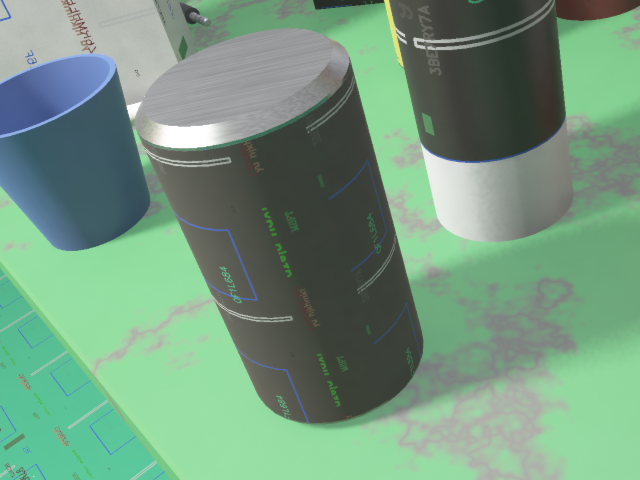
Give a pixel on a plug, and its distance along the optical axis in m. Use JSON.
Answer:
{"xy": [194, 15], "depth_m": 0.639}

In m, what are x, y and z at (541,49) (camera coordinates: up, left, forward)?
(0.069, -0.080, 0.291)

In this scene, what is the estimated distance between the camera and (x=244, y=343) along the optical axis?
0.265 m

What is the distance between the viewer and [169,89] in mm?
237

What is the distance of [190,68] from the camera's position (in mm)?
246

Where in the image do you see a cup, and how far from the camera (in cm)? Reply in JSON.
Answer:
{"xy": [71, 151], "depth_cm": 37.8}

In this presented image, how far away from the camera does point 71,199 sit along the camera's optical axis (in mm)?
394

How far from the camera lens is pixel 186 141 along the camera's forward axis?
213 millimetres

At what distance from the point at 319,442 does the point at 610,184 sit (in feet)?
0.561

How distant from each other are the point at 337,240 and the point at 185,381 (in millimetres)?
116

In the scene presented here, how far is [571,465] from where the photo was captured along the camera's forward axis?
243 millimetres

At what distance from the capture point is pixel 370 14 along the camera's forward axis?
1.866 ft

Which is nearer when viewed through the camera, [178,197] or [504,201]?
[178,197]

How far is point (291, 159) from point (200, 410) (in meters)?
0.128

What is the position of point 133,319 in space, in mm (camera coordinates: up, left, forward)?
(-36, 84, 359)

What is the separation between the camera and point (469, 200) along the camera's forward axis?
326 millimetres

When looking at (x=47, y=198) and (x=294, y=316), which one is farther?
(x=47, y=198)

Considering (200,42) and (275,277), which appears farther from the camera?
(200,42)

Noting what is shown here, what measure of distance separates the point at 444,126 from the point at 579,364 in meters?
0.102
